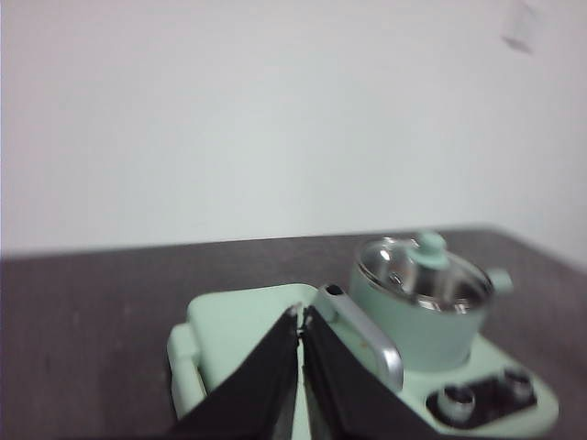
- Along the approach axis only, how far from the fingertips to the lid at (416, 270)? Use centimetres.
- 32.1 centimetres
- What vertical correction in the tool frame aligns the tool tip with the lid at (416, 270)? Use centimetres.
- Down 14.9 centimetres
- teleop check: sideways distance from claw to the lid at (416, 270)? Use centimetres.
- Right 13.2 centimetres
